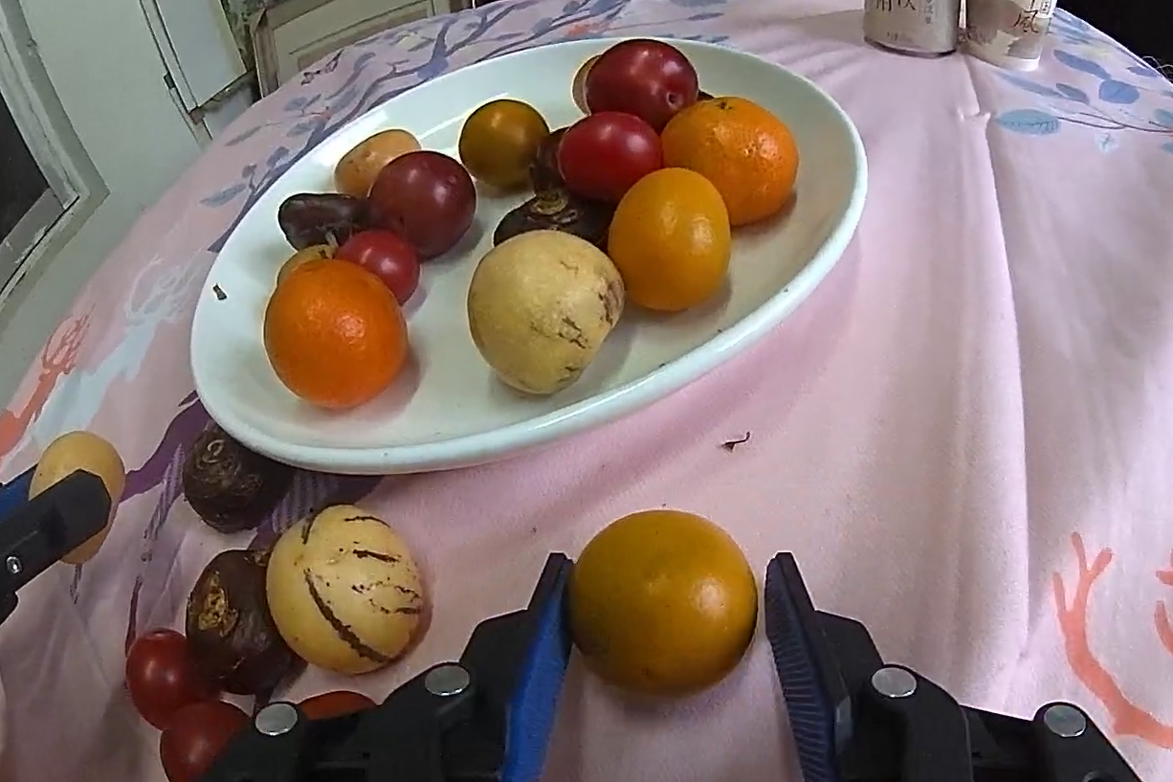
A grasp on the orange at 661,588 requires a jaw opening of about 3.6 cm.
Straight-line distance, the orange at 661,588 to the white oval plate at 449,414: 8.9 cm.
